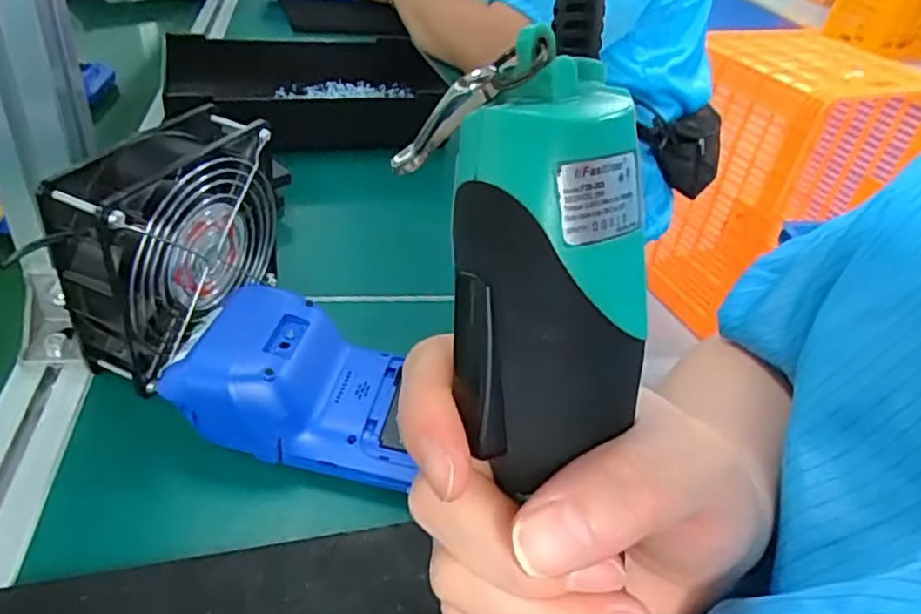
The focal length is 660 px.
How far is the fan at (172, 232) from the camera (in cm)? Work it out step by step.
Edges: (64, 303), (279, 198)
Physical size ~ 13.1 cm
Size in the image = sqrt((279 - 64)**2 + (303 - 198)**2) = 239 px
Depth = focal length * physical size / size in the image = 660 * 13.1 / 239 = 36.2 cm
